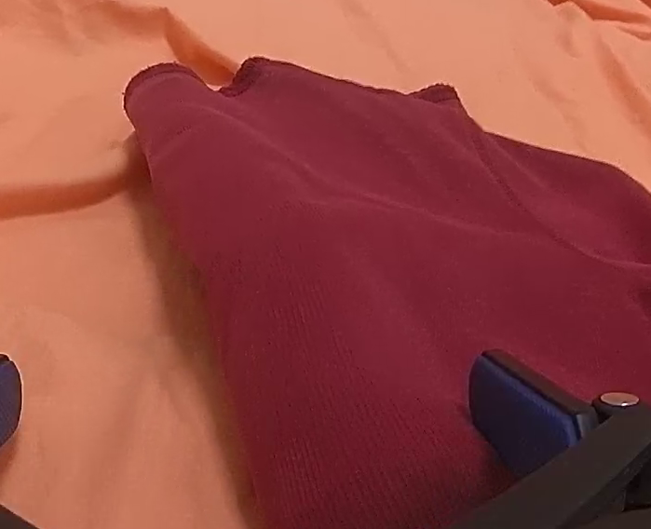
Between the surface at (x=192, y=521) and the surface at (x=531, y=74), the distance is 0.469 meters.
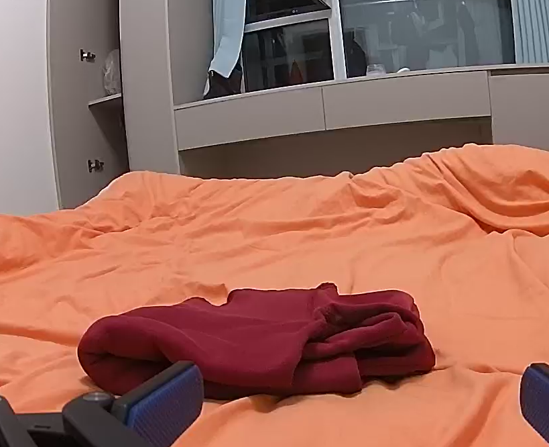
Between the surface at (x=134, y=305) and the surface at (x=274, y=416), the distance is 0.479 meters.
